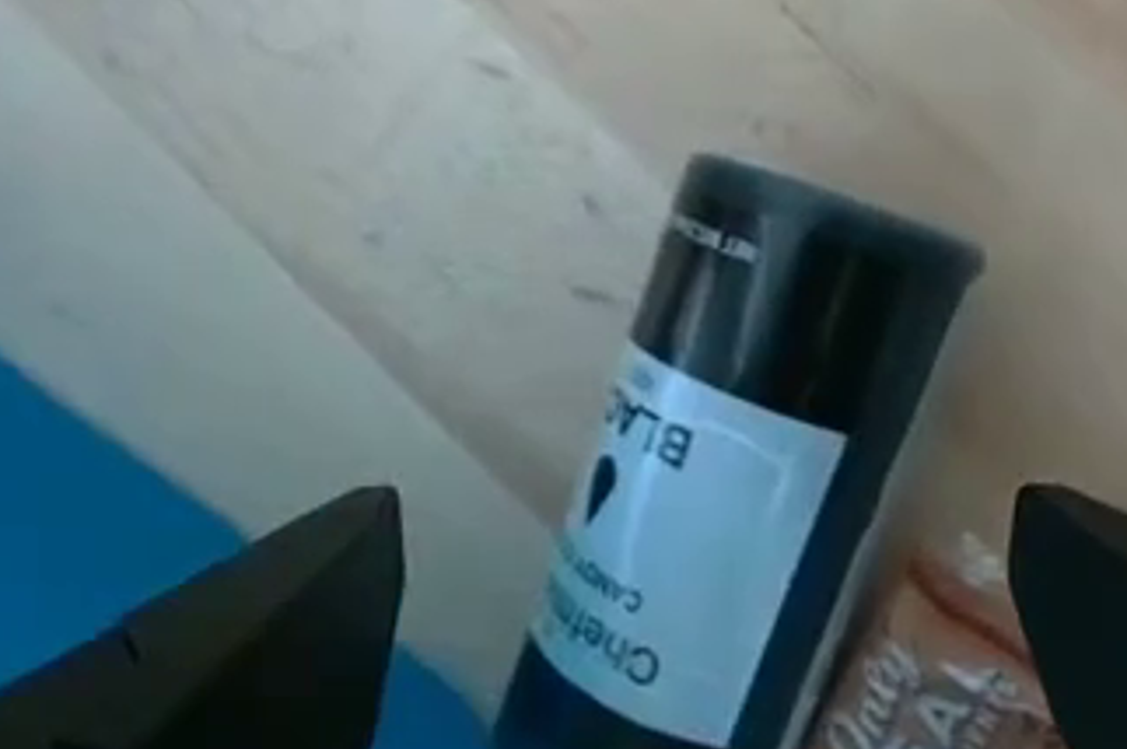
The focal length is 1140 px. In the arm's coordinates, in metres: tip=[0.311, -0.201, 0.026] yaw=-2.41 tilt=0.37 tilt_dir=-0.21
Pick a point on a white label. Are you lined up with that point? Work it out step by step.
White label: pixel (712, 533)
Going straight down, the gripper lands at: (725, 507)
Offset right in the picture ≈ -0.001 m
Offset up in the picture ≈ -0.003 m
Picture right, in the arm's axes = (cos(yaw), sin(yaw)) = (cos(-2.41), sin(-2.41)) = (-0.744, -0.668)
Picture up, in the arm's axes = (-sin(yaw), cos(yaw)) = (0.668, -0.744)
Move = offset right · picture right + offset up · picture up = -0.001 · (-0.744, -0.668) + (-0.003) · (0.668, -0.744) = (-0.001, 0.003) m
Goal = tip + move = (0.311, -0.201) + (-0.001, 0.003) = (0.310, -0.198) m
Distance to move = √((-0.001)² + 0.003²) = 0.003 m
Lined up (within 0.02 m)? 0.003 < 0.02, so yes
